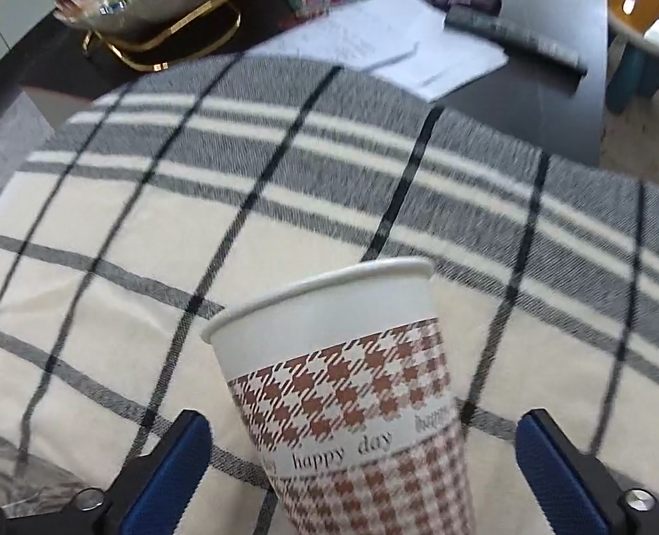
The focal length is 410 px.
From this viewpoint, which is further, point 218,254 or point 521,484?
point 218,254

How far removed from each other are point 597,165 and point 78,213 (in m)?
0.386

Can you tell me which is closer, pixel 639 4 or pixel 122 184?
pixel 122 184

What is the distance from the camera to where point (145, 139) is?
20.5cm

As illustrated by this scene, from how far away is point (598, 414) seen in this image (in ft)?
0.449

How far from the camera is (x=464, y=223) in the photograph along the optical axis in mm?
173

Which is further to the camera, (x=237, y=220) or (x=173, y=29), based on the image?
(x=173, y=29)

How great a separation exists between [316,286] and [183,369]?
9.4 centimetres

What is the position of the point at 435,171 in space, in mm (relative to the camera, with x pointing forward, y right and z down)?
(185, 49, -46)

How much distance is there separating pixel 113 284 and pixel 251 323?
0.114 metres

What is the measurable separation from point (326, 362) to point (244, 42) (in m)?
0.384

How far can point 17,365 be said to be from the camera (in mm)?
159

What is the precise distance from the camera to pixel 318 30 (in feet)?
1.151

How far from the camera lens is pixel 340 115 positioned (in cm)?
20.1

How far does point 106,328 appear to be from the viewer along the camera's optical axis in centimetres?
16.4

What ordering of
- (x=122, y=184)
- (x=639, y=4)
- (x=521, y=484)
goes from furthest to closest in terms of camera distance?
(x=639, y=4) > (x=122, y=184) > (x=521, y=484)

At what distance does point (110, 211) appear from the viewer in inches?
7.41

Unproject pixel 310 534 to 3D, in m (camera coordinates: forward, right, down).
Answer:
(0.091, -0.006, 0.069)

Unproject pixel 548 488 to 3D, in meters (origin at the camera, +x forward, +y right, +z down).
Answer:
(0.078, 0.053, 0.053)

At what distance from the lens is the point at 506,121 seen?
0.310 m

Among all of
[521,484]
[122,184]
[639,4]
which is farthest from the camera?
[639,4]

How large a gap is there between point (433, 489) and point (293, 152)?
0.158m

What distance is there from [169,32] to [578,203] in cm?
34.3
